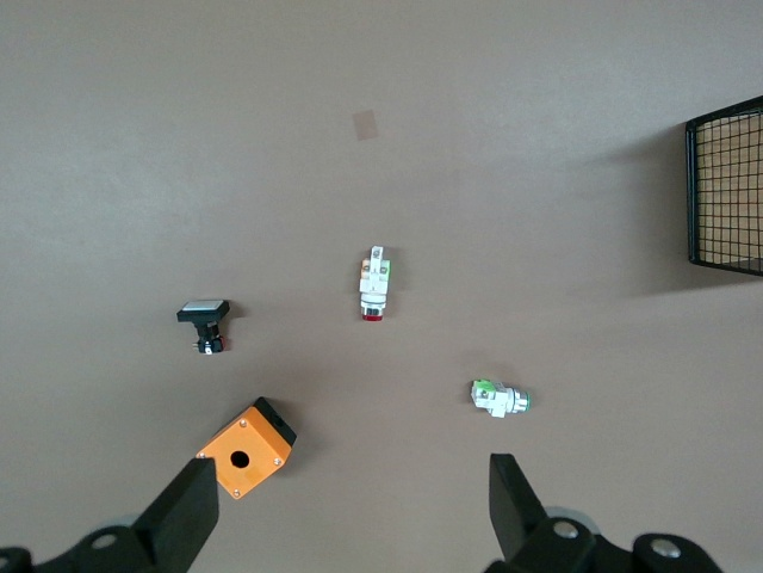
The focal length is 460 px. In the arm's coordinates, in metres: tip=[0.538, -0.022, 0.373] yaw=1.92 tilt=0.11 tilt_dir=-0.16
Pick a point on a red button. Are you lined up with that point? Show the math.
Red button: at (374, 285)
Where the gripper would land: (393, 285)
Offset right in the image ~ -0.019 m
Offset up in the image ~ 0.006 m
Image right, in the arm's axes = (cos(yaw), sin(yaw)) = (cos(1.92), sin(1.92)) = (-0.342, 0.940)
Image up, in the arm's axes = (-sin(yaw), cos(yaw)) = (-0.940, -0.342)
Move = offset right * image right + offset up * image up = -0.019 * (-0.342, 0.940) + 0.006 * (-0.940, -0.342) = (0.001, -0.020) m
Goal = tip + move = (0.538, -0.022) + (0.001, -0.020) = (0.539, -0.042) m
Distance to move = sqrt(0.001**2 + (-0.020)**2) = 0.02002 m
Lined up (within 0.02 m)? 0.02002 >= 0.02, so no
